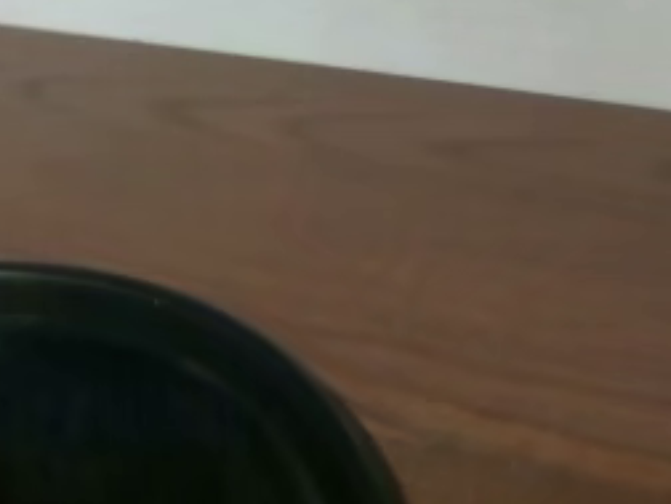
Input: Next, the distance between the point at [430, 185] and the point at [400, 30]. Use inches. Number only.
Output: 6.5
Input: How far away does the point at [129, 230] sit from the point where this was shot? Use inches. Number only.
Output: 18.2
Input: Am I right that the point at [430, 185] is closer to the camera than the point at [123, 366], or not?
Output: no
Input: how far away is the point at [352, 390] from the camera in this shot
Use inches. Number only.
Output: 14.1
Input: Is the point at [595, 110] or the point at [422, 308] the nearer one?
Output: point at [422, 308]
